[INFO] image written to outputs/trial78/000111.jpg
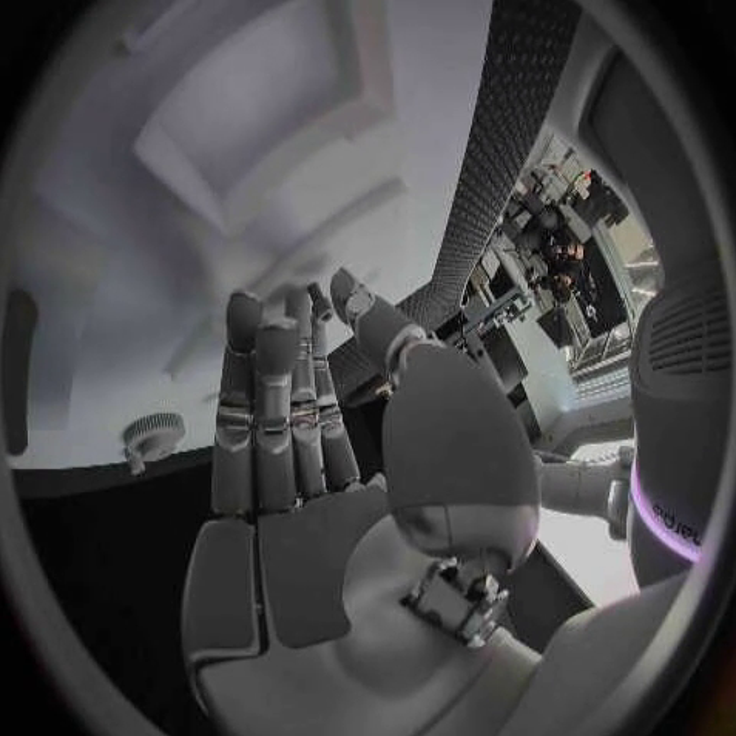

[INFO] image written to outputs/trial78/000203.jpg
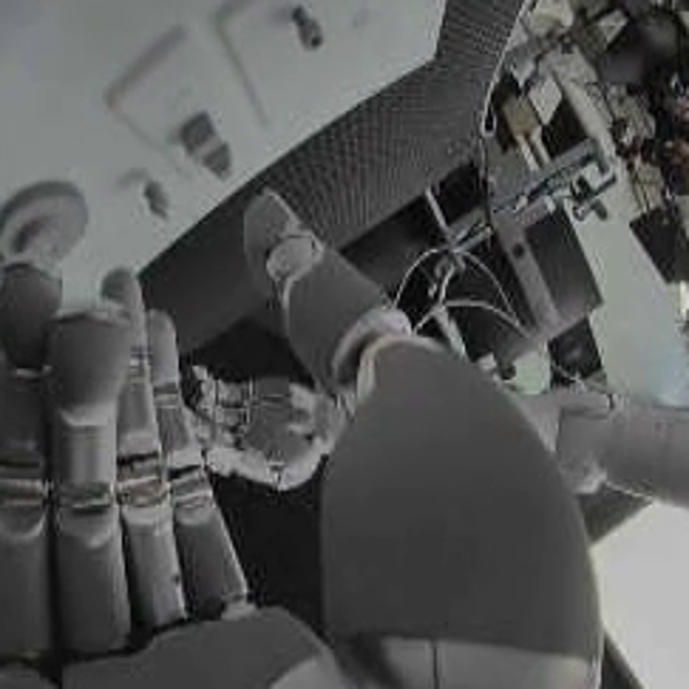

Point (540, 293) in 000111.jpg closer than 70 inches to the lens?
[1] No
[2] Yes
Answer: 1
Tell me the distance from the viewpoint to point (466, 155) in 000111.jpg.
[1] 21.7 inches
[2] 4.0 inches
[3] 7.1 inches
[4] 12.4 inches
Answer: 2
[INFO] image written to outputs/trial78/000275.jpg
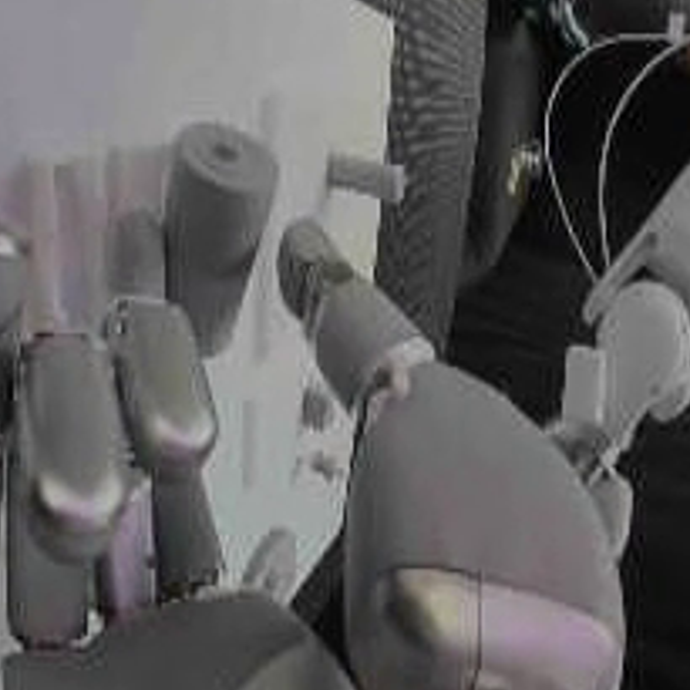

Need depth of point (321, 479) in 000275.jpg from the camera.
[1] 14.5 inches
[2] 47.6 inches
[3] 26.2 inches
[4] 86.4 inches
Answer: 1
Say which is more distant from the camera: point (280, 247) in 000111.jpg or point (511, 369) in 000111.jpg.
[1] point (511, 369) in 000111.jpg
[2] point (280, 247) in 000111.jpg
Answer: 1
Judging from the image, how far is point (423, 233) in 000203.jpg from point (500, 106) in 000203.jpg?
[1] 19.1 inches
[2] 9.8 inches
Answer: 1
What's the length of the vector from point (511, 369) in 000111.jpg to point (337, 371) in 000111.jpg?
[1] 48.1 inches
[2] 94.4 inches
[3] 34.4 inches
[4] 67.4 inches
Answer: 1
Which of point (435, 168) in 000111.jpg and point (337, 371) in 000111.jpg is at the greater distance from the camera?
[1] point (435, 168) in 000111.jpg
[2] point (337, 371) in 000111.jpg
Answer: 2
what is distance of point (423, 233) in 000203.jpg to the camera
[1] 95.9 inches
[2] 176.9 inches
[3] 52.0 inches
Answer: 3
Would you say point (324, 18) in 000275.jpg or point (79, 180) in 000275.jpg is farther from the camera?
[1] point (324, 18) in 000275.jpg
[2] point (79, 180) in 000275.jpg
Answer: 1
